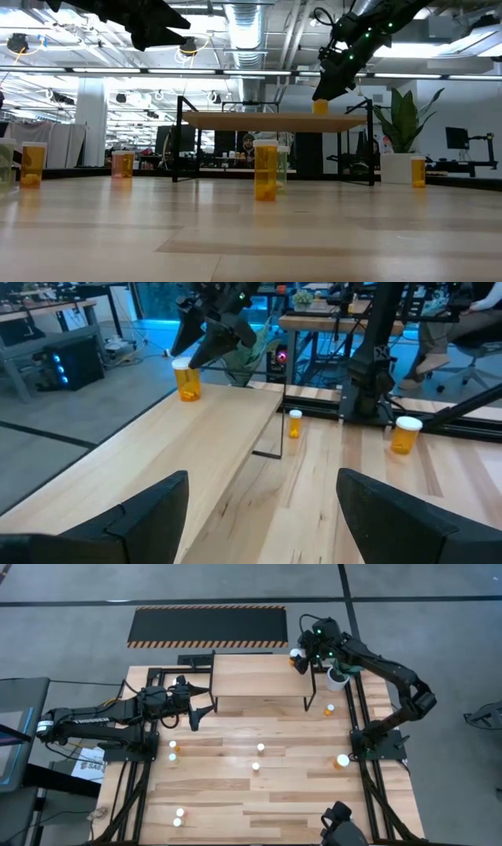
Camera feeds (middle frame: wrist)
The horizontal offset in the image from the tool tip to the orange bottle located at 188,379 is 0.093 meters left.
